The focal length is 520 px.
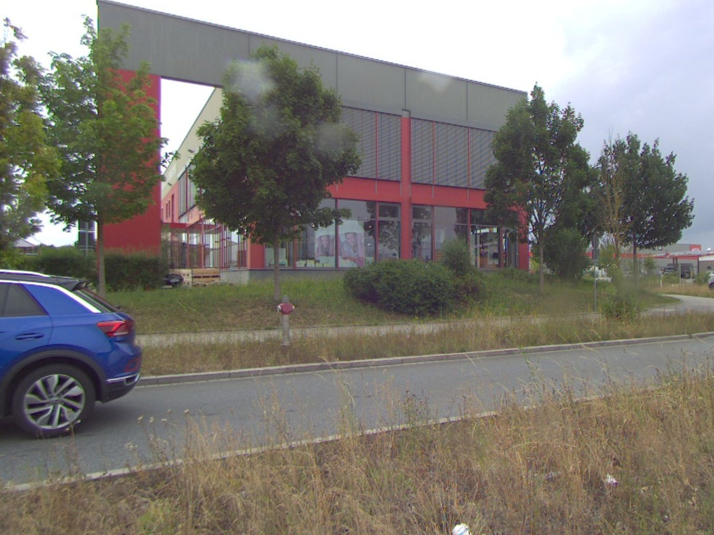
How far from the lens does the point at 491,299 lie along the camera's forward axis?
68.6 feet

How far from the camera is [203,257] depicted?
3418cm

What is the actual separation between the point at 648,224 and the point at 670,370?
78.2ft

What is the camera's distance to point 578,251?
2946cm

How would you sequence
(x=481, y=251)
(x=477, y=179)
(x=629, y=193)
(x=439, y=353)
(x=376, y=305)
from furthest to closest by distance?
(x=481, y=251), (x=477, y=179), (x=629, y=193), (x=376, y=305), (x=439, y=353)

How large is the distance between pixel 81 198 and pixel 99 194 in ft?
1.49

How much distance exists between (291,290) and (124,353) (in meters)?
13.6

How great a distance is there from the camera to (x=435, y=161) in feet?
94.7

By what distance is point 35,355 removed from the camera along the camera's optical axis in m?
5.02

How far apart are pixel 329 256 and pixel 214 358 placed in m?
17.5

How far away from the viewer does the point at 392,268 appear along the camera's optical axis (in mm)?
17944

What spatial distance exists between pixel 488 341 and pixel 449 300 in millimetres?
8109

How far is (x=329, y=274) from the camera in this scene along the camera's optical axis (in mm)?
22517

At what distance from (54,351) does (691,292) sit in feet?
112

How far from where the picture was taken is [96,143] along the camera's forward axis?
14271mm

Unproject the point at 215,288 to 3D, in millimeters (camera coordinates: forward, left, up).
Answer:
(18910, 5028, -734)

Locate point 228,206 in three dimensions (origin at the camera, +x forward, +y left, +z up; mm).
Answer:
(16511, 3992, 1835)

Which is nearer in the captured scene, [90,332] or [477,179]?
[90,332]

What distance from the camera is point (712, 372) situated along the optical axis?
5.62 meters

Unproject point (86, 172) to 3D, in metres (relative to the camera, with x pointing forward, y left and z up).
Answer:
(14.82, 7.45, 2.53)

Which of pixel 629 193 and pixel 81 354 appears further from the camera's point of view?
pixel 629 193

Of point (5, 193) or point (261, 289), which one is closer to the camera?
point (5, 193)

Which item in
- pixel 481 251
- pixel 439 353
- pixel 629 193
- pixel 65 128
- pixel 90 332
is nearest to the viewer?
pixel 90 332
